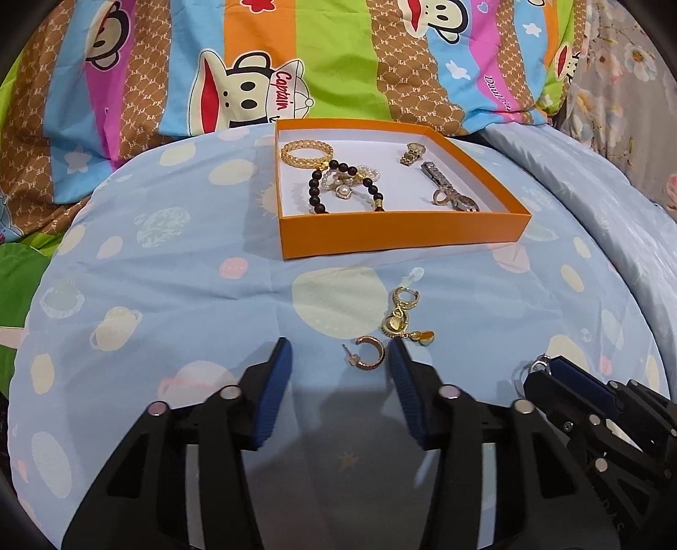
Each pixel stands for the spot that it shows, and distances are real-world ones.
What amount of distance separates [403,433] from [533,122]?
0.858 meters

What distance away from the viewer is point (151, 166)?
24.5 cm

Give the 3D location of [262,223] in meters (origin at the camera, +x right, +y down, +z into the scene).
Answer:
(-0.056, -0.039, 0.185)

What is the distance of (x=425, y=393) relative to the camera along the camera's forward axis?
78 mm

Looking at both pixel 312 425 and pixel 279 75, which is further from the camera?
pixel 279 75

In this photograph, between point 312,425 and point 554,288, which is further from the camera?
point 554,288

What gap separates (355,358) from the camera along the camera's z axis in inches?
4.87

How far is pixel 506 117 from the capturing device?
0.419 meters

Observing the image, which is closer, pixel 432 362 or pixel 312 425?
pixel 312 425

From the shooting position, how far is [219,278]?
0.493 ft

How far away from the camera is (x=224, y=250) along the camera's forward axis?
0.542 ft

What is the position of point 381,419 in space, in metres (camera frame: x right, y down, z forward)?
(0.020, 0.066, 0.106)

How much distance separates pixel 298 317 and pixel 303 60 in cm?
44.5

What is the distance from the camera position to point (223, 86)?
0.307 m

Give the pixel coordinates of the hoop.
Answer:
(368, 352)

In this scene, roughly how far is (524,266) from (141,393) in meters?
0.282

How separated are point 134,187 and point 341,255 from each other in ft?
0.828

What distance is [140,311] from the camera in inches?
5.05

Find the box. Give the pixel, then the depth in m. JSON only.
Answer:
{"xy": [402, 235], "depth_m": 0.165}
